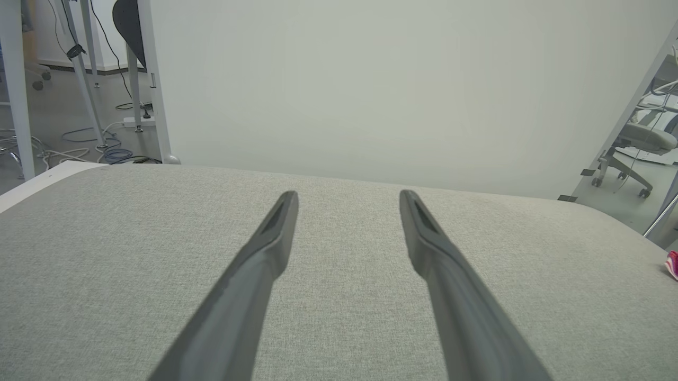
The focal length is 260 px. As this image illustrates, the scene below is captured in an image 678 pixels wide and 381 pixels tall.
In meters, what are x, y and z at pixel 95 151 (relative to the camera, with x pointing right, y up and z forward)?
(-1.167, 0.145, 1.193)

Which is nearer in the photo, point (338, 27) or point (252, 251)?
point (252, 251)

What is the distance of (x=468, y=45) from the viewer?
0.579m

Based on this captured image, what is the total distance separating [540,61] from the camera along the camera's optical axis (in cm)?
59.2

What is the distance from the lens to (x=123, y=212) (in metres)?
0.315

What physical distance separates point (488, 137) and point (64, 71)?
358.1 cm

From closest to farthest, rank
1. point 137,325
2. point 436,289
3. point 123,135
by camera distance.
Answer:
point 436,289 → point 137,325 → point 123,135

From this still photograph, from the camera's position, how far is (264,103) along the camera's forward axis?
2.130 feet

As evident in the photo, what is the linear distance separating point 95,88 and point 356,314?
2.905 metres

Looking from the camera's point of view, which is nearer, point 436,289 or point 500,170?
point 436,289

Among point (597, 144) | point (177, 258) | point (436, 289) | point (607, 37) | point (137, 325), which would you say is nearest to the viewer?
point (436, 289)

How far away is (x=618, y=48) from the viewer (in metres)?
0.571

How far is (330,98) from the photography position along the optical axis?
641mm

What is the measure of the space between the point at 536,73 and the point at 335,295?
0.701 metres

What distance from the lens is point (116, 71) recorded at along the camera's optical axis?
2.405 metres

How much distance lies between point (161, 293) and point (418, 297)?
0.244m

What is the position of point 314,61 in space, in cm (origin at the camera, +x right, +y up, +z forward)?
(-5.5, 28.1, 60.0)

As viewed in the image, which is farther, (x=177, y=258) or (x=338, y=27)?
(x=338, y=27)

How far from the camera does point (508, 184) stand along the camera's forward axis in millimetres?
759

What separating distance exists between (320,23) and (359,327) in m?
0.585

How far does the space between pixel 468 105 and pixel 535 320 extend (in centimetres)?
52.8

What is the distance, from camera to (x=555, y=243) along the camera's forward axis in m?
0.390

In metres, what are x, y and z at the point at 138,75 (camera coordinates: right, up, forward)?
(-1.102, 0.588, 1.382)
